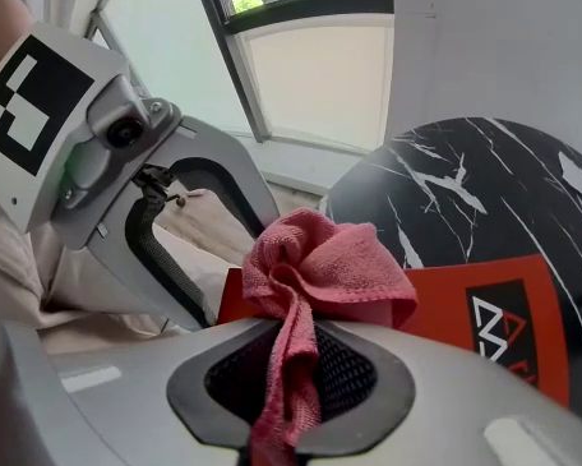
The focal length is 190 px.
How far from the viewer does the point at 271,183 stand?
1235mm

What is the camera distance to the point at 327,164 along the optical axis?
3.666ft

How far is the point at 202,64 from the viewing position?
103.8 cm

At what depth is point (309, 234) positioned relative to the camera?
0.12 metres

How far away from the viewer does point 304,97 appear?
98.6 cm

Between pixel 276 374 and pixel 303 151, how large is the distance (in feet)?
4.25

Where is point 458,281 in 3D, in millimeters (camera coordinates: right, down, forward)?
(112, 34, 104)

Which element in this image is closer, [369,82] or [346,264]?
[346,264]

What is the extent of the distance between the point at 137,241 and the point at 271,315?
0.09 m

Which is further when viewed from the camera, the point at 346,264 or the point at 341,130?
the point at 341,130

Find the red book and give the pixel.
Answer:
(502, 324)

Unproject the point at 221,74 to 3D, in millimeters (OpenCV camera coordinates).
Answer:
(-484, -1092, 1056)

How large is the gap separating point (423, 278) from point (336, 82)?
3.533ft

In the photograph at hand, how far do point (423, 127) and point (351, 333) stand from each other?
0.31 meters

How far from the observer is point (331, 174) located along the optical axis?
1.07 m

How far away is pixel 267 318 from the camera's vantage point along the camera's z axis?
0.323 ft

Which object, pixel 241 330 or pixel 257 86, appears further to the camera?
pixel 257 86

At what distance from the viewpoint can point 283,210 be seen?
112.1cm

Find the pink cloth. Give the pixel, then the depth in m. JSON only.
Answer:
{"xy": [323, 267], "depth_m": 0.108}
